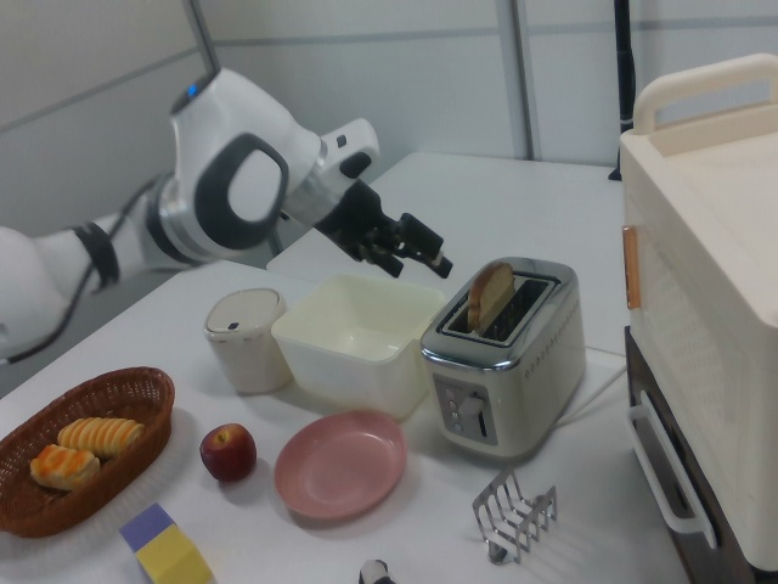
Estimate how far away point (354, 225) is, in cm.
80.2
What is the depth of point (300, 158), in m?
0.745
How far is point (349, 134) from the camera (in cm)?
77.3
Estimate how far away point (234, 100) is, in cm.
69.7
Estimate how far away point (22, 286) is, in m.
0.535
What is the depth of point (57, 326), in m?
0.573
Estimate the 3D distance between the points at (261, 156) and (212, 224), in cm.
8.2
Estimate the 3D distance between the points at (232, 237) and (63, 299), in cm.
16.0
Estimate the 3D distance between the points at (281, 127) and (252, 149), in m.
0.054
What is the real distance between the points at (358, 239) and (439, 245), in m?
0.091
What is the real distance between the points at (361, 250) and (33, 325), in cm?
40.5
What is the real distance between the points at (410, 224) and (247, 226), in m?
0.197
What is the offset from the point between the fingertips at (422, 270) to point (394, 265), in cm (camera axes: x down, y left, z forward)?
-0.7, 3.4, 2.8
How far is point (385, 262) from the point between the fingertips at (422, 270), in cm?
5.0
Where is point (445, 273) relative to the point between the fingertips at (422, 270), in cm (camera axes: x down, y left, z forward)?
0.4, -2.5, -4.6
